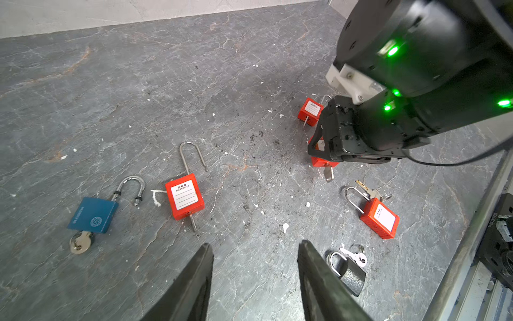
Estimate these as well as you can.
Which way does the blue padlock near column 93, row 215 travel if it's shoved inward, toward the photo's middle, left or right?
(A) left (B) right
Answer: B
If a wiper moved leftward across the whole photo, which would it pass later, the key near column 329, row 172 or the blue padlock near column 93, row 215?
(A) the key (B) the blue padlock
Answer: B
